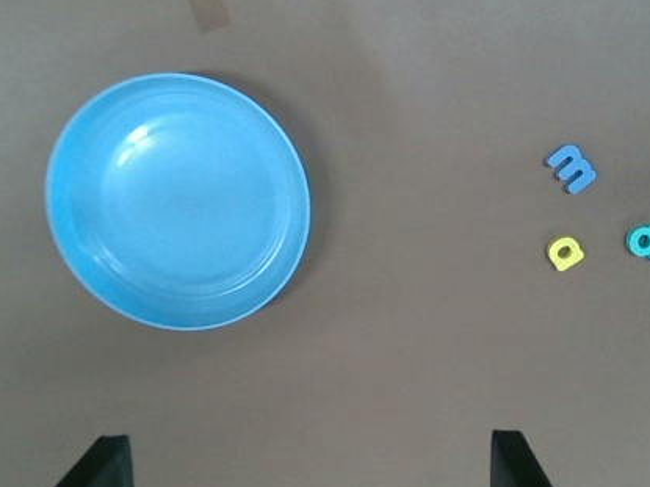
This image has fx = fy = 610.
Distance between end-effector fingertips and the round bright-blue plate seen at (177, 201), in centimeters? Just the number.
34.1
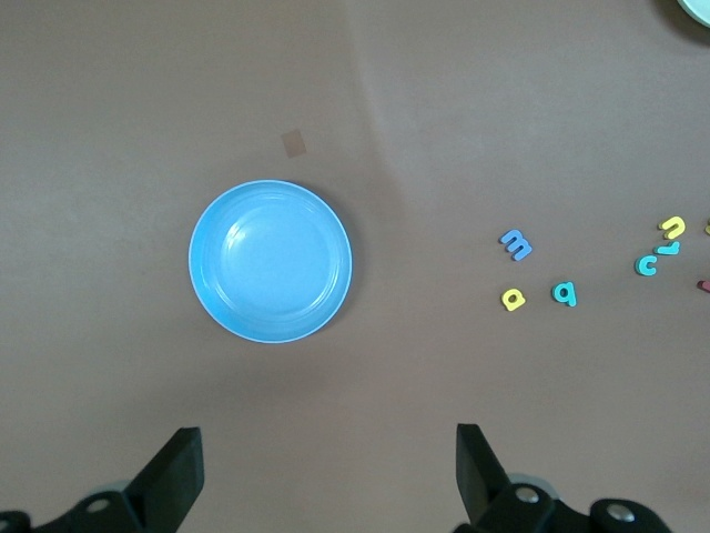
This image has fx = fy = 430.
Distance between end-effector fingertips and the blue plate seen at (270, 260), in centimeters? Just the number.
39.3
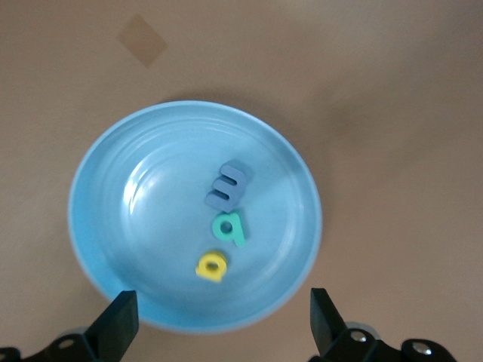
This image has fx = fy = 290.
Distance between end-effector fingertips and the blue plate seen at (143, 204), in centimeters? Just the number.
11.9
